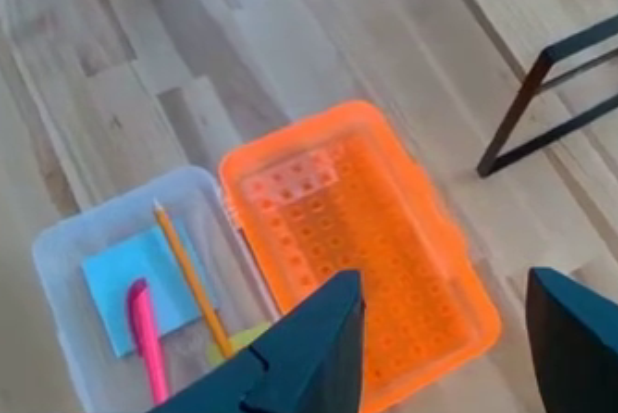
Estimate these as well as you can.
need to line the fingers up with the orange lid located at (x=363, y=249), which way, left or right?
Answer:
Left
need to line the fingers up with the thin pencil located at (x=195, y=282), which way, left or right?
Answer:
Left
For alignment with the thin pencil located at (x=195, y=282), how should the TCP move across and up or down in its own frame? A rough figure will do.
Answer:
Left 0.16 meters, down 0.16 meters
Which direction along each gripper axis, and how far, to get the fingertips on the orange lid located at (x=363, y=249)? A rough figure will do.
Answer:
Left 0.04 meters, down 0.15 meters, forward 0.33 meters
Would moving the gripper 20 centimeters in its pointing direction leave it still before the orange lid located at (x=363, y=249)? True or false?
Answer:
True
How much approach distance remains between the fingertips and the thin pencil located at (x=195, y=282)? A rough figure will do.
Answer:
0.28 meters
